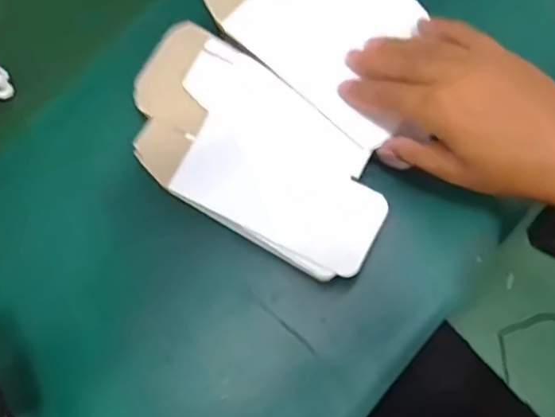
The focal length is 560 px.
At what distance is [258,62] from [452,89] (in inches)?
5.93

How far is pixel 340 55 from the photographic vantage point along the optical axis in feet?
1.33

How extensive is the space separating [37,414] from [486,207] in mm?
355

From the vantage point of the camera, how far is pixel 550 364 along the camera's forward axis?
134.4cm

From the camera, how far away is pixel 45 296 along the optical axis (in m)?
0.42

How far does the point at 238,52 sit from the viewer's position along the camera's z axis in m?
0.41

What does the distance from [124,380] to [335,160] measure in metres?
0.22

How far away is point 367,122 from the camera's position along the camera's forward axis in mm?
394

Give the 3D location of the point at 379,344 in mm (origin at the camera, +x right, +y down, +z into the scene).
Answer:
(76, 100, 404)

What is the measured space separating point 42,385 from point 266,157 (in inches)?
8.94

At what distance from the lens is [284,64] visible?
40.9 cm

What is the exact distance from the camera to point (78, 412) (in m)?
0.40

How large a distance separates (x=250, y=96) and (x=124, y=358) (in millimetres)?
211

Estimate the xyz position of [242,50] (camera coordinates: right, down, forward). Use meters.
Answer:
(-0.024, -0.115, 0.414)

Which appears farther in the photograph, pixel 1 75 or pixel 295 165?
pixel 1 75

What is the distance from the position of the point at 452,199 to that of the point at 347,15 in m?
0.16

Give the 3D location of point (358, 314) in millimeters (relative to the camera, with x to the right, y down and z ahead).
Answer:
(61, 79, 409)

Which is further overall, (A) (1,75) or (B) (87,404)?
(A) (1,75)

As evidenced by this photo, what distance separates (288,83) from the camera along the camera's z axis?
1.334 feet

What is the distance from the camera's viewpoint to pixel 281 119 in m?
0.40
